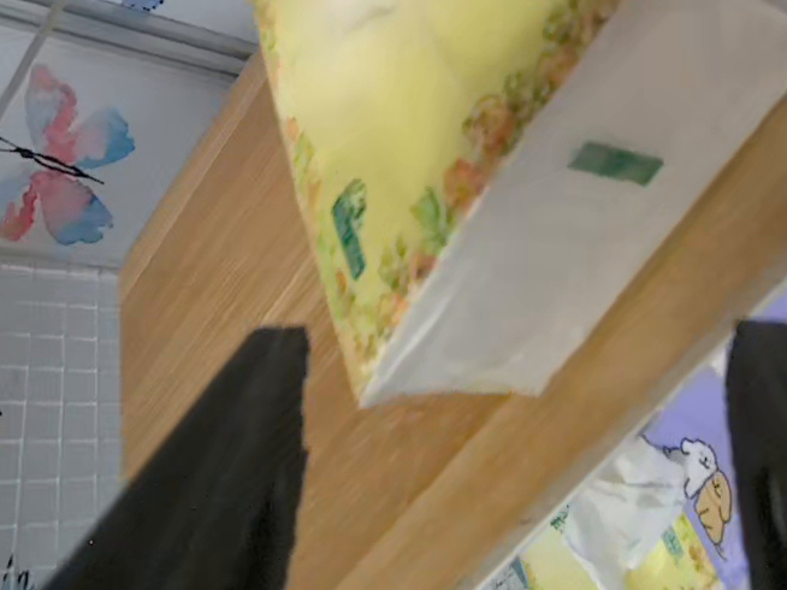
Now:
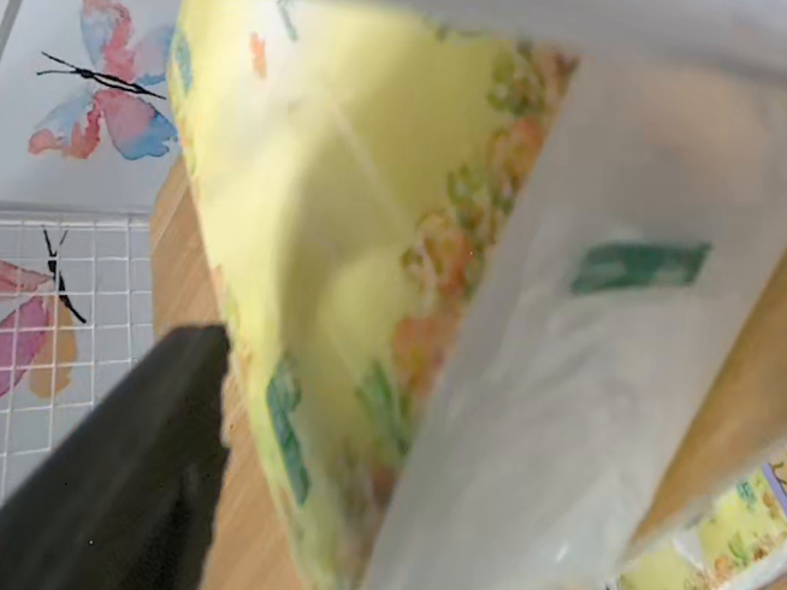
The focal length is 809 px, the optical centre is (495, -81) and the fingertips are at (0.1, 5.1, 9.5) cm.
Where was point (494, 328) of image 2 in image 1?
[518, 179]
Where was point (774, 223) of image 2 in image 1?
[708, 159]
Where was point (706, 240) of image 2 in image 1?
[662, 157]
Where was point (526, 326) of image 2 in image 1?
[538, 184]
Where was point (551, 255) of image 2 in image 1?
[564, 140]
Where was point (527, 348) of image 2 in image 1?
[536, 200]
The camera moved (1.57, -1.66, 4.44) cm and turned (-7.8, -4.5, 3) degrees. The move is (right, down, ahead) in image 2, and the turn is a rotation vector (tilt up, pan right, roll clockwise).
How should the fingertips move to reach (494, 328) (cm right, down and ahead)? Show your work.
Match in image 1: (518, 179)
Lens distortion: small
With the camera's turn undone = (518, 179) rotated by (7.8, 4.5, -3) degrees = (591, 60)
Disparity in y = 60 − 328 = -268 px
Pixels from centre = 60 − (-81) = 141 px
Depth = (focal length × move down − pixels from centre × move ahead) ÷ disparity = (809 × (-1.66) − 141 × 4.44) ÷ (-268) = (-1342.94 − 626.04) ÷ (-268) = -1968.98 ÷ (-268) = 7.3 cm
Right of the camera ≈ 0.0 cm
Down from the camera ≈ 3.5 cm
Offset = (right, down, depth) − fingertips = (0.0, 3.5, 7.3) − (0.1, 5.1, 9.5) = (-0.1, -1.6, -2.2) cm
Between the fingers? no
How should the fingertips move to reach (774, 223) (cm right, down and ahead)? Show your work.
Match in image 1: (708, 159)
Lens distortion: small
With the camera's turn undone = (708, 159) rotated by (7.8, 4.5, -3) degrees = (780, 35)
Disparity in y = 35 − 223 = -188 px
Pixels from centre = 35 − (-81) = 116 px
Depth = (focal length × move down − pixels from centre × move ahead) ÷ disparity = (809 × (-1.66) − 116 × 4.44) ÷ (-188) = (-1342.94 − 515.04) ÷ (-188) = -1857.98 ÷ (-188) = 9.9 cm
Right of the camera ≈ 3.4 cm
Down from the camera ≈ 3.5 cm
Offset = (right, down, depth) − fingertips = (3.4, 3.5, 9.9) − (0.1, 5.1, 9.5) = (3.3, -1.6, 0.4) cm
Between the fingers? maybe
